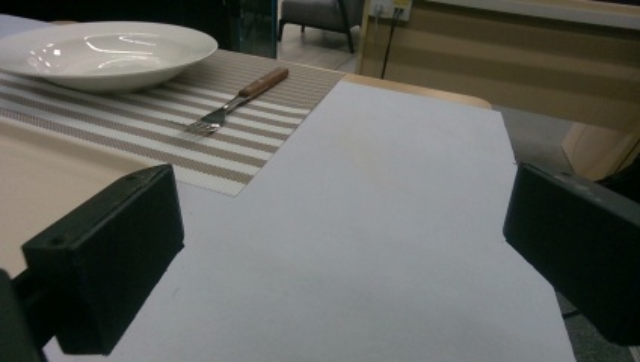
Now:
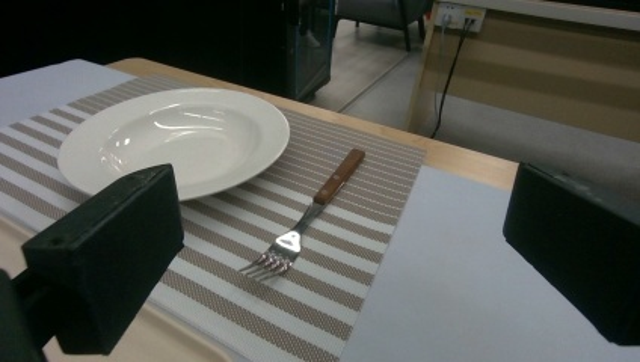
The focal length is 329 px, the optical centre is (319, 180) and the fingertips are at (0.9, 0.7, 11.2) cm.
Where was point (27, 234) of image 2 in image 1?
out of view
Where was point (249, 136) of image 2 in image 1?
[180, 55]
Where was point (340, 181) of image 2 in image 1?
[264, 84]
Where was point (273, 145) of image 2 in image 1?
[200, 51]
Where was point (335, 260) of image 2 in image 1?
[256, 128]
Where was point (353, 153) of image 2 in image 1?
[278, 68]
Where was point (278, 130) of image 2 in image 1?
[206, 45]
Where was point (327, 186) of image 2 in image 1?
[252, 85]
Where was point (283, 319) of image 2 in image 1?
[206, 158]
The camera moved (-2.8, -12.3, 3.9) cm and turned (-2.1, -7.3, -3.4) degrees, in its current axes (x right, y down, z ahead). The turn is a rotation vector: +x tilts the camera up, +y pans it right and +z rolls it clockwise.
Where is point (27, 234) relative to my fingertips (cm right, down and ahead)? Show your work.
Same point in image 1: out of view, so can't triangulate
Depth ≈ 24.6 cm
Right of the camera ≈ -22.0 cm
Down from the camera ≈ 4.1 cm
Offset = (right, down, depth) - fingertips = (-22.0, 4.1, 24.6) - (0.9, 0.7, 11.2) = (-22.9, 3.4, 13.4) cm
If I closed now, would that point be between the fingertips? no
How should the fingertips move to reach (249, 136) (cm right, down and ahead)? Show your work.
Same point in image 1: (180, 55)
Lens distortion: small
Without the rotation = (180, 55) rotated by (2.1, 7.3, 3.4) degrees = (233, 40)
Disparity in y = 40 - 136 = -96 px
Pixels from centre = 40 - 180 = -140 px
Depth = (focal length × move down - pixels from centre × move ahead) / disparity = (329 × (-12.3) - (-140) × 3.9) / (-96) = (-4046.7 - (-546)) / (-96) = -3500.7 / (-96) = 36.5 cm
Right of the camera = (x - centre x) × depth / focal length = (249 - 319) × 36.5 / 329 = -7.8 cm
Down from the camera = (y - centre y) × depth / focal length = (136 - 180) × 36.5 / 329 = -4.9 cm
Offset = (right, down, depth) - fingertips = (-7.8, -4.9, 36.5) - (0.9, 0.7, 11.2) = (-8.7, -5.6, 25.3) cm
If I closed now, would that point be between the fingertips? no
